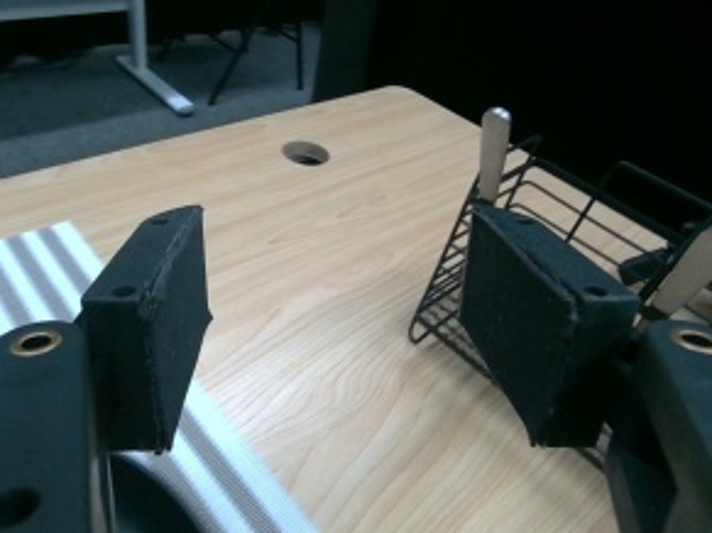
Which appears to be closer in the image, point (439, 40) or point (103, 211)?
point (103, 211)

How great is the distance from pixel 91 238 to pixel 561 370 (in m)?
0.390

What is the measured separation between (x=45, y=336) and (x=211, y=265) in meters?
0.336

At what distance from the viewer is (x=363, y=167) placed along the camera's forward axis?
0.554 meters

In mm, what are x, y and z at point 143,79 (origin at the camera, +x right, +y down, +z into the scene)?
(-820, -721, 1970)

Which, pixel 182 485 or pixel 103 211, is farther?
pixel 103 211

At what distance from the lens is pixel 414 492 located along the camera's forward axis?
299 mm

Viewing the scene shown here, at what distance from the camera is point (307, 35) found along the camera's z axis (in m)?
2.677

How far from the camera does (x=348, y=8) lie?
4.911ft

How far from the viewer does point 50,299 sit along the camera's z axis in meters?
0.339

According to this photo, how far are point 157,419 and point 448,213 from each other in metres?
0.463

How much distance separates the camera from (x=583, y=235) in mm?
544

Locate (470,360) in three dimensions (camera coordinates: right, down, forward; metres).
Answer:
(0.078, 0.065, 0.373)

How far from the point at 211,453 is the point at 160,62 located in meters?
2.260

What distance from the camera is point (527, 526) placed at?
29.9cm

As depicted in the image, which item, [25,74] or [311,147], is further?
[25,74]

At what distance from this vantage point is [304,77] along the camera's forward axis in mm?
2317

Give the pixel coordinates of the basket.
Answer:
(539,177)
